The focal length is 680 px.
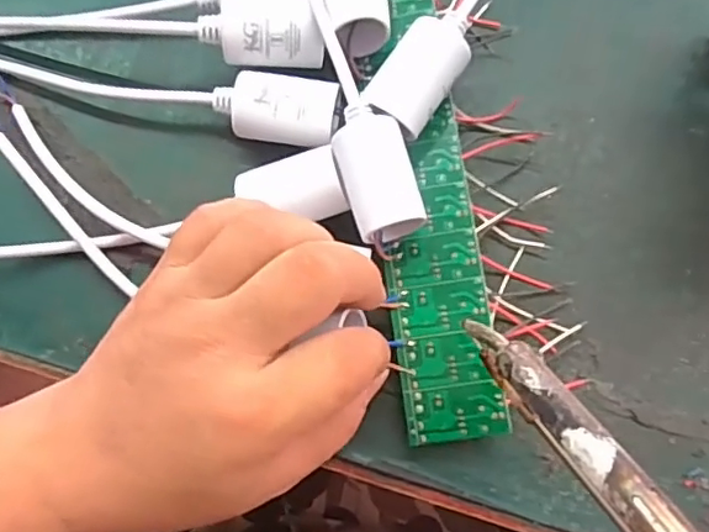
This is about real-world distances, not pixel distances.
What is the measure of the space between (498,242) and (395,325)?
59 millimetres

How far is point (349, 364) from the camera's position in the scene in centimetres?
21.6

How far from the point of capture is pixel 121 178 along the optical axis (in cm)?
30.4

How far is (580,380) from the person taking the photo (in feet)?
0.910

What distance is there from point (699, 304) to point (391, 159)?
143 mm

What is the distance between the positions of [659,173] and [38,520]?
0.278 metres

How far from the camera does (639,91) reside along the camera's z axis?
31.1 centimetres

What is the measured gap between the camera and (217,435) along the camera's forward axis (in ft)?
0.668

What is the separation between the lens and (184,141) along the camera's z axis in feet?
1.011

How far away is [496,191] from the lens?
0.985 ft

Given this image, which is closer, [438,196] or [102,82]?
[438,196]

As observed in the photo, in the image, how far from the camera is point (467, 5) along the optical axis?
28.5 cm

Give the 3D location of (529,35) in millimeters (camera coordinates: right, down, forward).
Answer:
(81, -106, 317)

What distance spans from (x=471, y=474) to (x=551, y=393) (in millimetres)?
76

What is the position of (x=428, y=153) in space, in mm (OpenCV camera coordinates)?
(31, -47, 289)

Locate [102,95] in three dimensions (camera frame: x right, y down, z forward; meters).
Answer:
(-0.115, -0.078, 0.316)

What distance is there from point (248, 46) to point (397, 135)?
0.245 ft

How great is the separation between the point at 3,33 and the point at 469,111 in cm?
21.8

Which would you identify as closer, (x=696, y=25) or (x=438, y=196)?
(x=438, y=196)

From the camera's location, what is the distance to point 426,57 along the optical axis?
0.901 feet
